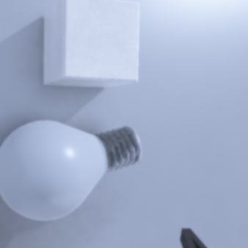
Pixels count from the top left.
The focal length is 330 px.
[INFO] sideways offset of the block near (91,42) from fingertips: right by 0.002 m
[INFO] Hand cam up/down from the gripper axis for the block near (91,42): up
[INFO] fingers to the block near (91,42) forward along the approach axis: 0.027 m
